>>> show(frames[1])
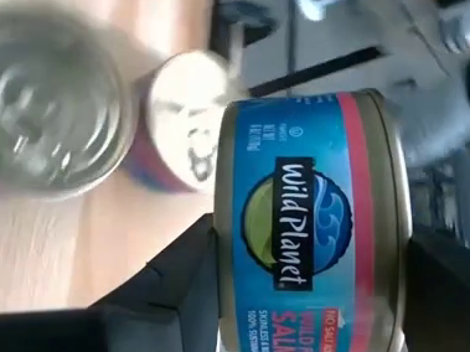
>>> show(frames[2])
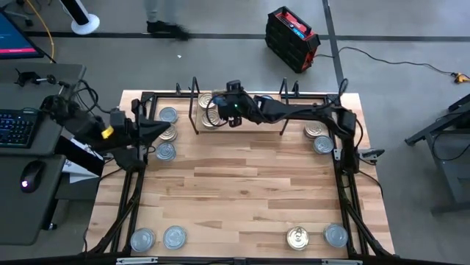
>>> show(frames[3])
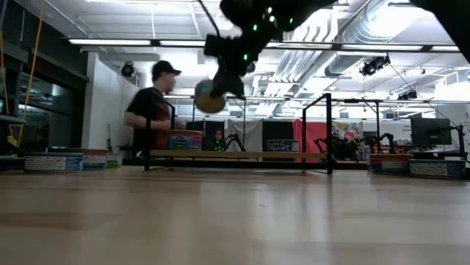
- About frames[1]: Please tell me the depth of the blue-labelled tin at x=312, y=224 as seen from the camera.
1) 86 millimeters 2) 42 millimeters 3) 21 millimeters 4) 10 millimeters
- 1
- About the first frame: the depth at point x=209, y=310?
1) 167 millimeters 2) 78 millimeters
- 2
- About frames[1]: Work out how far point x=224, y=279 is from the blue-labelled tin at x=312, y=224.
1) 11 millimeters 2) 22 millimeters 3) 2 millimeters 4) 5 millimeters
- 2
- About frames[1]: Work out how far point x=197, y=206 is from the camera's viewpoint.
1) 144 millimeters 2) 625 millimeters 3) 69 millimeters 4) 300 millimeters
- 4
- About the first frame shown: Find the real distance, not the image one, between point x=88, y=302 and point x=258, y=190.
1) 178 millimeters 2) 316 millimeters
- 1
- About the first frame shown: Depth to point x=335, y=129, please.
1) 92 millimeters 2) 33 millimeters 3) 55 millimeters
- 1
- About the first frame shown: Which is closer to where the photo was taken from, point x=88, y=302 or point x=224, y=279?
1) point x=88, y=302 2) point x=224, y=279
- 2
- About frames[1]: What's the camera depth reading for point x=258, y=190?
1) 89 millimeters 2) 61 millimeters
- 1
